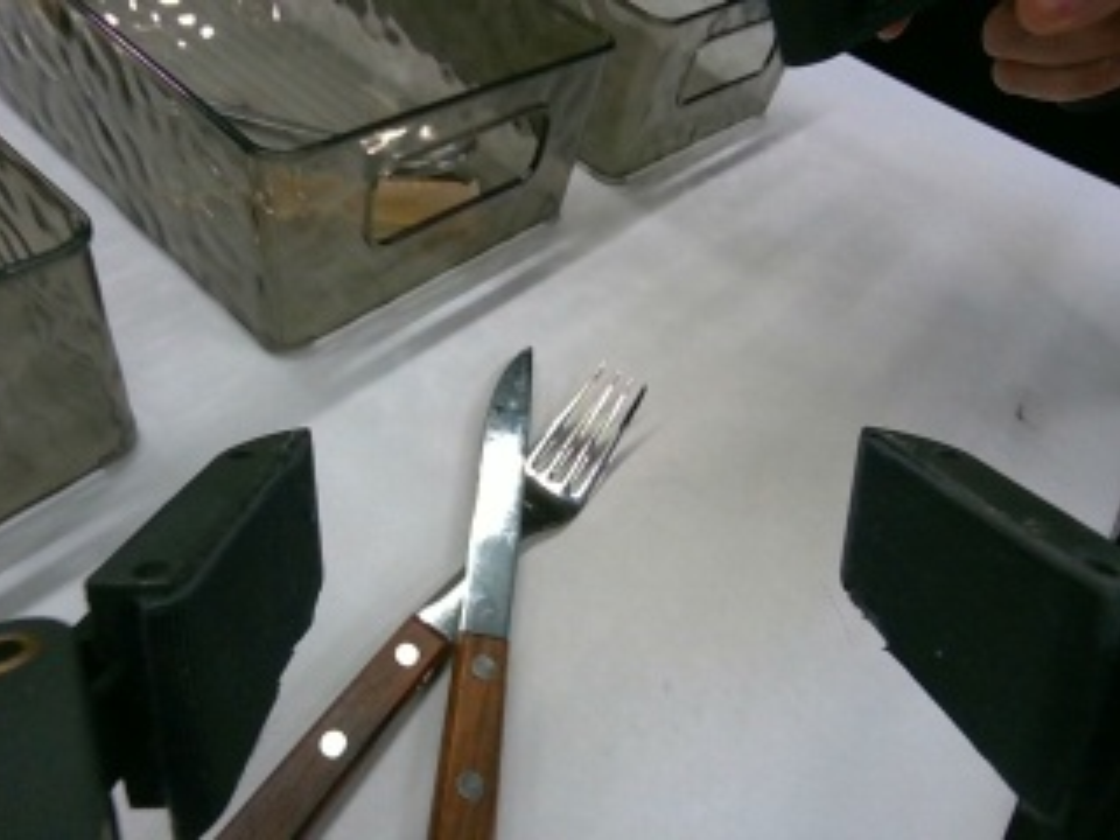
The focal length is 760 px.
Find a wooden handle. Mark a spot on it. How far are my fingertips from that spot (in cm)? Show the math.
Where the fingertips would meet: at (589, 472), depth ≈ 11.4 cm
Wooden handle: at (348, 743), depth ≈ 17.3 cm
Ahead = object depth − fingertip depth = 17.3 − 11.4 = 5.9 cm
Right of the fingertips ≈ -5.0 cm
Down from the fingertips ≈ 6.6 cm
Distance = √(ahead² + right² + down²) = √(5.9² + (-5.0)² + 6.6²) = 10.2 cm
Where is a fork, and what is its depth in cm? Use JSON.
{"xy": [568, 460], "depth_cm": 24.7}
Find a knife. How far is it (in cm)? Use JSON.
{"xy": [467, 785], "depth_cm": 17.1}
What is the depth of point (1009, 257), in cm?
39.1
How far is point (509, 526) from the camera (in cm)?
22.1
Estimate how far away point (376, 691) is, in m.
0.182
